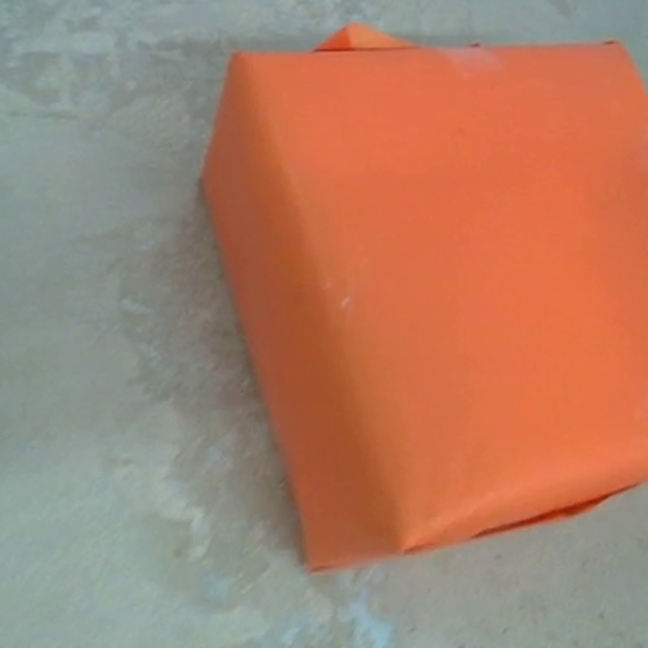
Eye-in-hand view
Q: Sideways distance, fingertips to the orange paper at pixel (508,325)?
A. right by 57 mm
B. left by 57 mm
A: A
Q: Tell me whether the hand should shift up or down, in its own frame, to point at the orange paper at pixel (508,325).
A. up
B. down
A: B
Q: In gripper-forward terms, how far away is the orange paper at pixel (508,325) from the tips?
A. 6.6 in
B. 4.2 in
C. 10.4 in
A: B
